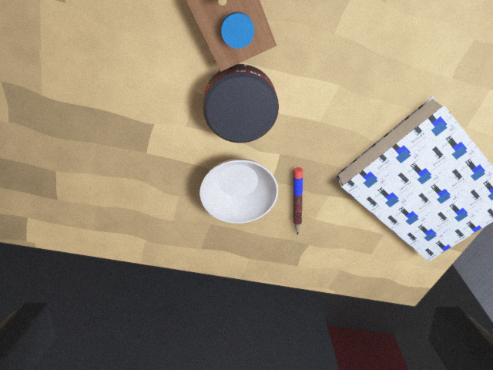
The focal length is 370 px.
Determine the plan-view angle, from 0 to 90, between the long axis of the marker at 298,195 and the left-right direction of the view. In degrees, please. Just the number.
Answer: 86
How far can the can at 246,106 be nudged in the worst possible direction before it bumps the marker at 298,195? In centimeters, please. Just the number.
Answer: 8
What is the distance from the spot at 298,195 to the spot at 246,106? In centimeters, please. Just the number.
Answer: 16
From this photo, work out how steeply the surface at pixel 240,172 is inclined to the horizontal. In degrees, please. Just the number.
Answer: 0
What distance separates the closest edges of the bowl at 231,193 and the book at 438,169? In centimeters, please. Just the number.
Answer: 8
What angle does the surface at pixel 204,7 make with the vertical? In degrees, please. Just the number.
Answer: 90
